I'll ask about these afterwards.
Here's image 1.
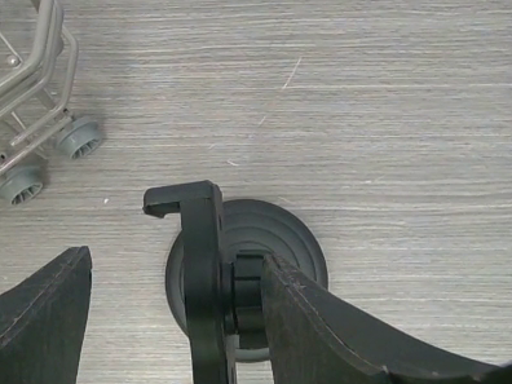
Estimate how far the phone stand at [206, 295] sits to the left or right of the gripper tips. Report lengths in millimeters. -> Right: 10 mm
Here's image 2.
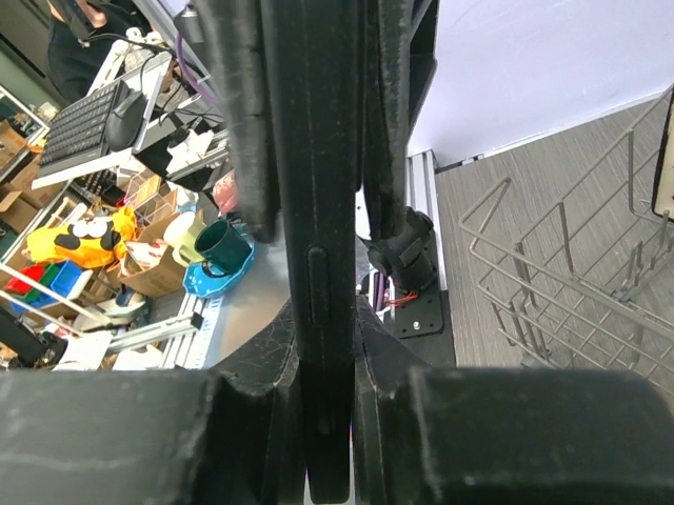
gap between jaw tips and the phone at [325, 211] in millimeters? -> 85 mm
